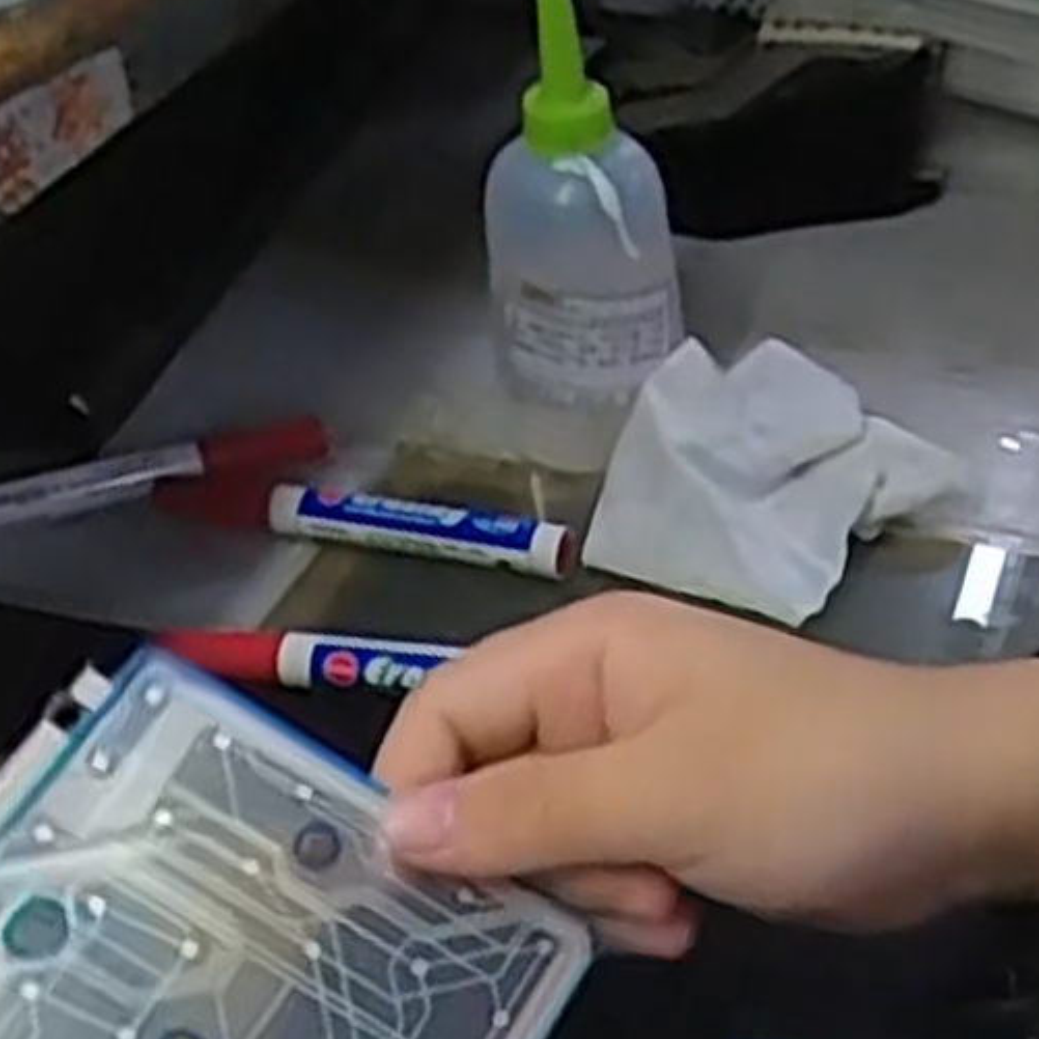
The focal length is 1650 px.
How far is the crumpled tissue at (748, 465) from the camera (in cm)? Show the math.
Endpoints: (640, 388), (955, 488)
Real size ≈ 10.6 cm
Size in the image = sqrt((955 - 640)^2 + (488 - 388)^2) = 330 px
Distance from the camera = focal length * real size / size in the image = 1650 * 10.6 / 330 = 53.0 cm
